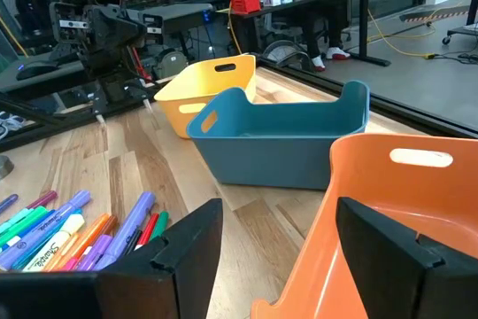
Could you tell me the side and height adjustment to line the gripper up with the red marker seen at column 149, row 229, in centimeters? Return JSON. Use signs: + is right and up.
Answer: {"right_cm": -12.5, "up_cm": -11.9}
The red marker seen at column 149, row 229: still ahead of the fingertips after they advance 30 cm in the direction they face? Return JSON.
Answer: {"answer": false}
